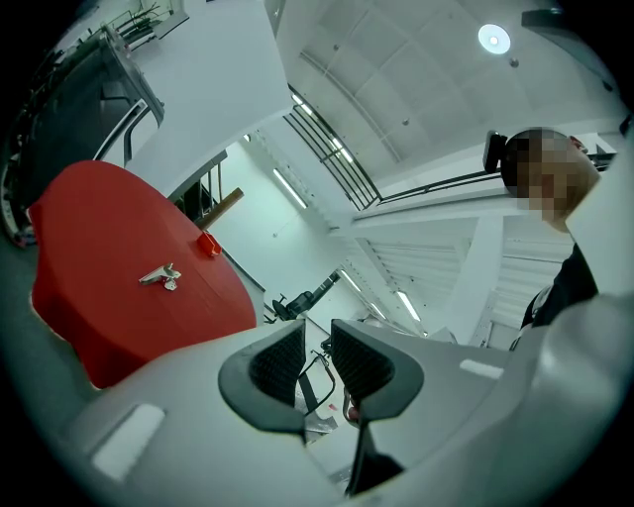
distance from camera to the spot at [195, 143]?
1: 3.22 meters
2: 0.83 meters
3: 1.63 meters
4: 0.42 meters
2

Depth estimate for the spot at [279, 249], please.
1: 2.45 meters
2: 4.08 meters
3: 6.77 meters
2

Compute the depth of the spot at [447, 212] in camera coordinates.
1: 2.04 meters
2: 1.27 meters
3: 0.79 meters
2

In this image, which is closer: the spot at [284, 267] or the spot at [403, 294]?
1: the spot at [403, 294]
2: the spot at [284, 267]
1

What's farther from the viewpoint: the spot at [403, 162] or the spot at [327, 307]?
1: the spot at [403, 162]
2: the spot at [327, 307]
2

If you stretched a string from the spot at [447, 212] straight to the spot at [327, 307], how long would it be?
1: 4.96 meters
2: 9.16 meters
3: 1.45 meters
4: 2.68 meters
1

Between the spot at [279, 249] and the spot at [403, 294], what's the distance?
1: 2.23 meters
2: 3.49 meters
3: 0.91 meters
4: 1.42 meters
2

